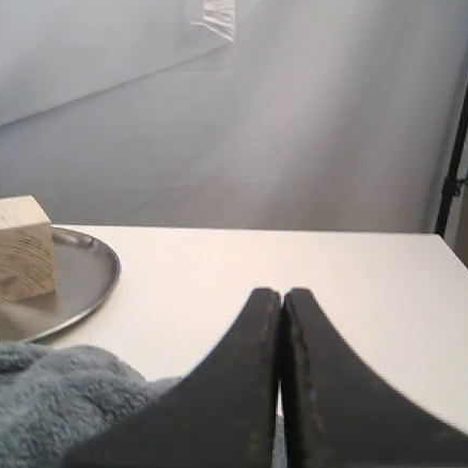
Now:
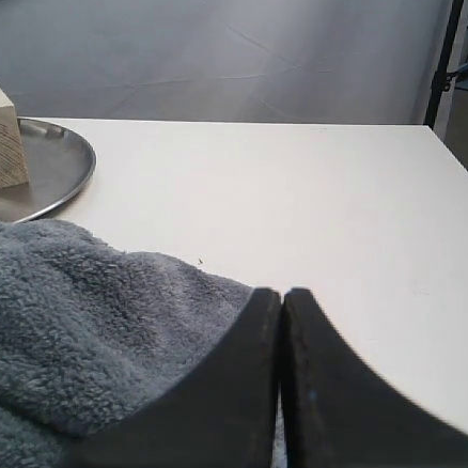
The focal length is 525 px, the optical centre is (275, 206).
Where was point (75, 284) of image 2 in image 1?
[104, 417]
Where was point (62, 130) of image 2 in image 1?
[91, 240]
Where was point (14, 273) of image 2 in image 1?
[51, 408]
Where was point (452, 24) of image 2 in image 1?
[460, 133]
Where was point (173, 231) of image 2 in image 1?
[191, 343]
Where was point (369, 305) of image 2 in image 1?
hidden
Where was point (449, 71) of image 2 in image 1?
[458, 177]
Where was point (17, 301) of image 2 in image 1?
[53, 437]
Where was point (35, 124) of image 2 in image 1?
[65, 233]
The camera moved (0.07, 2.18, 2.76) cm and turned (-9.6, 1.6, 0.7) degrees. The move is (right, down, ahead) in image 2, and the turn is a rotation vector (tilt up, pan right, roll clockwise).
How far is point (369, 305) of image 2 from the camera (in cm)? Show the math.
In image 1: hidden, so can't triangulate
Depth by eye ≈ 39.2 cm
